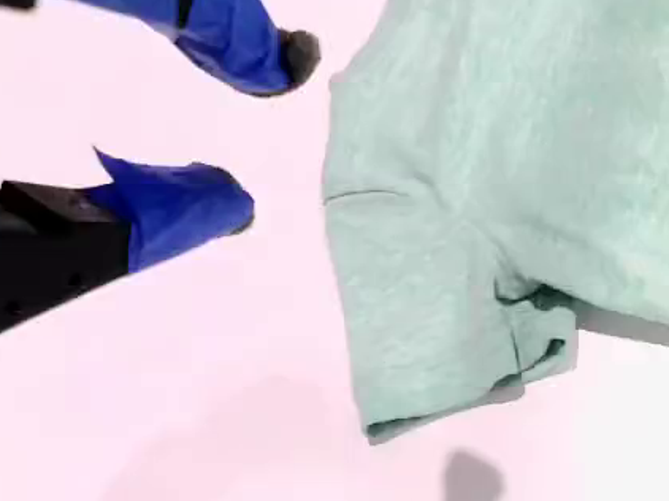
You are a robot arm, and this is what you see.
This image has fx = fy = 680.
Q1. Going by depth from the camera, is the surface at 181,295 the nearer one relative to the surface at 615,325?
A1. no

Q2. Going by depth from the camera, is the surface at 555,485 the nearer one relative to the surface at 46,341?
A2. yes

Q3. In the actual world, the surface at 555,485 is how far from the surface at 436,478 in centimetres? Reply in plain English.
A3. The segment joining the surface at 555,485 and the surface at 436,478 has a length of 2.9 centimetres.

